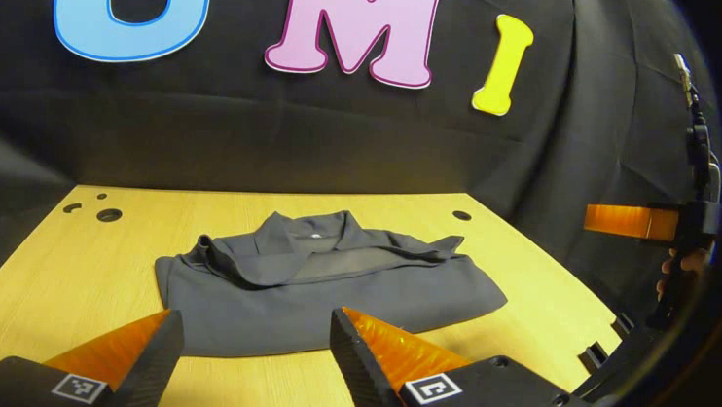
The surface at (32, 0) — depth (metres)? Just the number. 0.179
The surface at (135, 2) from the surface at (32, 0), distance (metres)? Just the number. 0.220
Give the 3D distance separating the surface at (325, 269) and the surface at (1, 183). Report lengths in metres. Just the number. 0.742
How far is the surface at (135, 2) from where the picture was taken (metres)? Just the number. 0.304
For this image, determine the depth of the surface at (213, 186). Report lengths in metres. Just the number. 0.632
How far into the scene is the surface at (131, 225), counting from the camera (metres)? Just the number. 0.463
